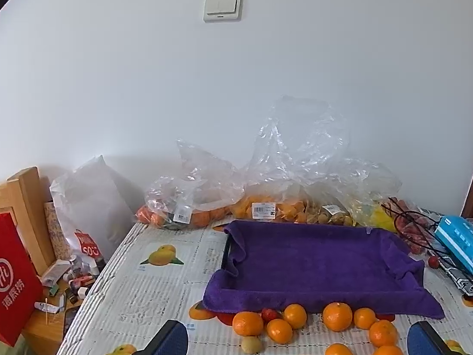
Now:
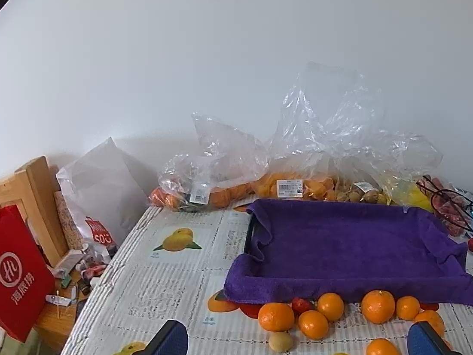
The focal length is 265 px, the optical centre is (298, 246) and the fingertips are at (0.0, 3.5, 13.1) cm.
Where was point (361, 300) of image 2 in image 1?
[322, 311]
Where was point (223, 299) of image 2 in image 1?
[202, 308]
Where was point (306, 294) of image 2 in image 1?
[273, 305]
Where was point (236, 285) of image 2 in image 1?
[214, 296]
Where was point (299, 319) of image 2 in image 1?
[267, 326]
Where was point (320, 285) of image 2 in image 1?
[286, 297]
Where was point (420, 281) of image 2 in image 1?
[377, 294]
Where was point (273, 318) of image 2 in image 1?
[244, 324]
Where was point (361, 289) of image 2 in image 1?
[322, 301]
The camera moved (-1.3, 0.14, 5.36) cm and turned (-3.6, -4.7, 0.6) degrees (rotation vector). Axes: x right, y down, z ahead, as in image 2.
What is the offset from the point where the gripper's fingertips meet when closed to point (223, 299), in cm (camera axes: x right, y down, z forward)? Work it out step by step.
Same point in image 1: (202, 308)
Lens distortion: small
Corrected for the turn = (202, 308) rotated by (3.6, 4.7, -0.6) degrees = (227, 290)
Parallax in y = 290 - 299 = -9 px, too small to triangulate
Estimated depth ≈ 33.6 cm
Right of the camera ≈ -10.0 cm
Down from the camera ≈ 7.0 cm
From the fingertips = (right, down, depth) - fingertips = (-10.0, 7.0, 33.6) - (0.0, 3.5, 13.1) = (-10.0, 3.5, 20.5) cm
Between the fingers? no
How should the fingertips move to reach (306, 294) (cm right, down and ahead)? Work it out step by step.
Same point in image 1: (273, 305)
Lens distortion: small
Corrected for the turn = (273, 305) rotated by (3.6, 4.7, -0.6) degrees = (296, 288)
Parallax in x = 296 - 306 = -10 px
Pixels from centre = 296 - 298 = -2 px
Depth = (focal length × move right - pixels from centre × move ahead) / parallax = (265 × (-1.3) - (-2) × 5.36) / (-10) = (-344.5 - (-10.72)) / (-10) = -333.78 / (-10) = 33.4 cm
Right of the camera = (x - centre x) × depth / focal length = (306 - 298) × 33.4 / 265 = 1.0 cm
Down from the camera = (y - centre y) × depth / focal length = (294 - 246) × 33.4 / 265 = 6.0 cm
From the fingertips = (right, down, depth) - fingertips = (1.0, 6.0, 33.4) - (0.0, 3.5, 13.1) = (1.0, 2.5, 20.3) cm
Between the fingers? no
